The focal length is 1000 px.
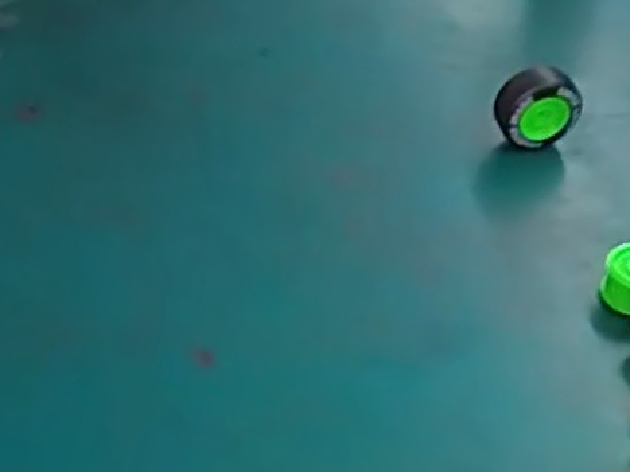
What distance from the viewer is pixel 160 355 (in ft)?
1.632

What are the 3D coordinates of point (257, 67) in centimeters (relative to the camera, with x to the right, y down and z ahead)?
(-4.0, -11.7, 69.3)

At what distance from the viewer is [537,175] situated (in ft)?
1.966

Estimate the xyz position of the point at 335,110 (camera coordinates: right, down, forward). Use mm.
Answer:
(14, -83, 656)

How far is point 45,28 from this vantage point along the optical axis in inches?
29.13

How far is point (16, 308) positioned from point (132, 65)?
0.787ft

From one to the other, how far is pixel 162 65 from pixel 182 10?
0.099 meters

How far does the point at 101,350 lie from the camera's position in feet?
1.644

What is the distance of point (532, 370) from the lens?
1.589ft

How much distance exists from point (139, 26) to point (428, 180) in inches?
11.17

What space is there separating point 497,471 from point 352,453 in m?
0.065

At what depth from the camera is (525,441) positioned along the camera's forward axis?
0.452 meters

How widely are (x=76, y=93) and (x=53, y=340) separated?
0.704 feet

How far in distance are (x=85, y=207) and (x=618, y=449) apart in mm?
318

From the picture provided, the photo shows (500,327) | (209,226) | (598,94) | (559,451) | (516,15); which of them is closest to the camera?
(559,451)

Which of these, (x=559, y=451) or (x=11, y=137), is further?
(x=11, y=137)

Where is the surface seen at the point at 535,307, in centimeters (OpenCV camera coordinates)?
(11.4, 3.7, 51.8)

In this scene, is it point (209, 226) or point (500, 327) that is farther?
point (209, 226)

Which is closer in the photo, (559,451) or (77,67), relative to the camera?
(559,451)

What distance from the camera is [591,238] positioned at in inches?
21.75

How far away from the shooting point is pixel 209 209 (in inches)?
22.76

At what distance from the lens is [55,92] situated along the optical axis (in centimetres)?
65.8

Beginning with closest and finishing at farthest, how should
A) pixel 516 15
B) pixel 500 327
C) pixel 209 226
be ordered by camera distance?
pixel 500 327
pixel 209 226
pixel 516 15
